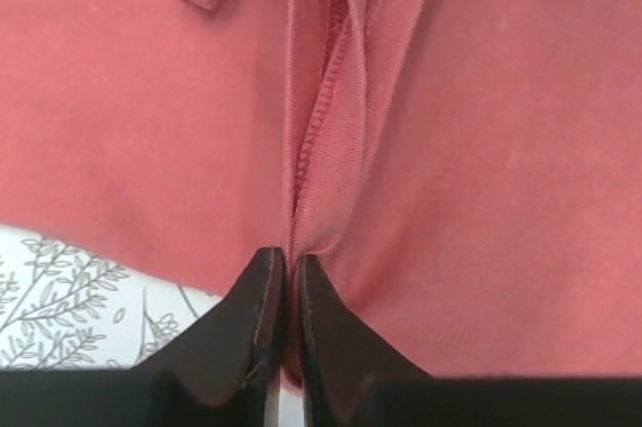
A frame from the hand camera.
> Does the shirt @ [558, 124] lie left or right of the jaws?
Confirmed: right.
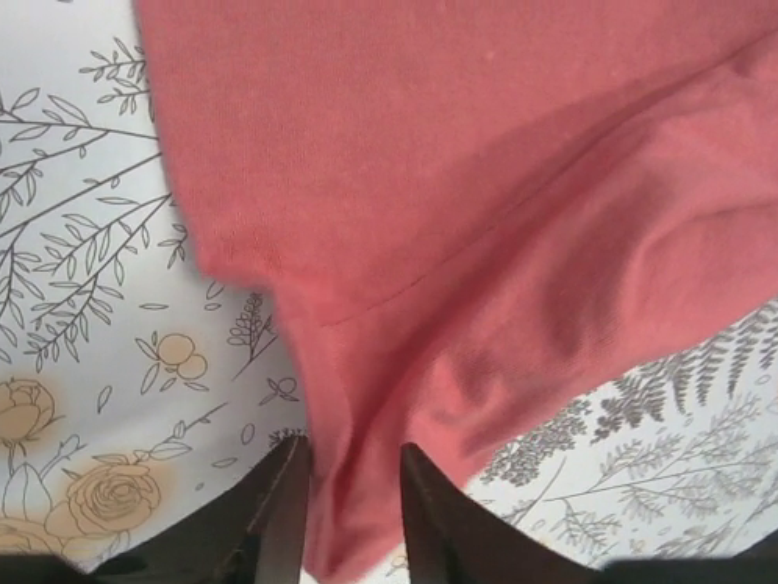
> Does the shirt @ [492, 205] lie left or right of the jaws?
Confirmed: right.
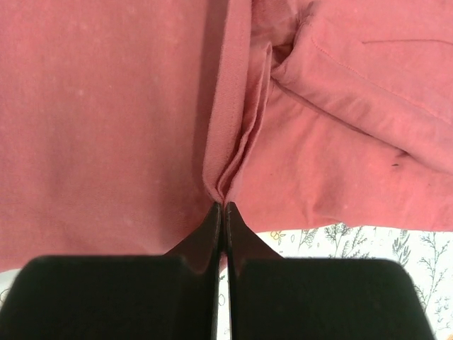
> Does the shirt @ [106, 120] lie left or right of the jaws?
Confirmed: left.
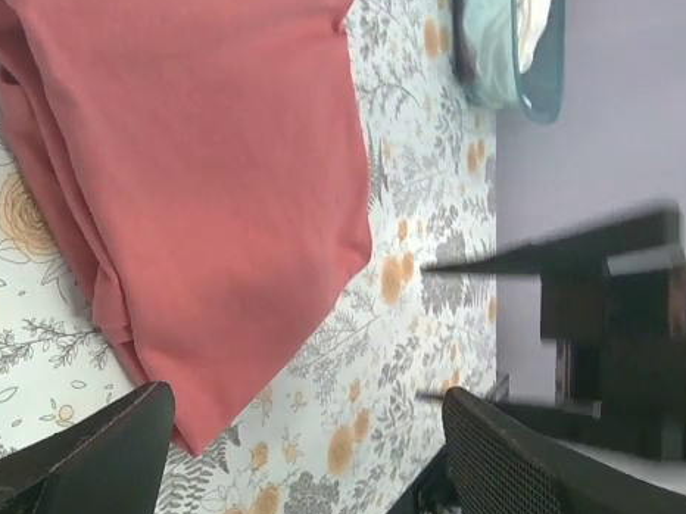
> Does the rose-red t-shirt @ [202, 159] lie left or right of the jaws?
Confirmed: left.
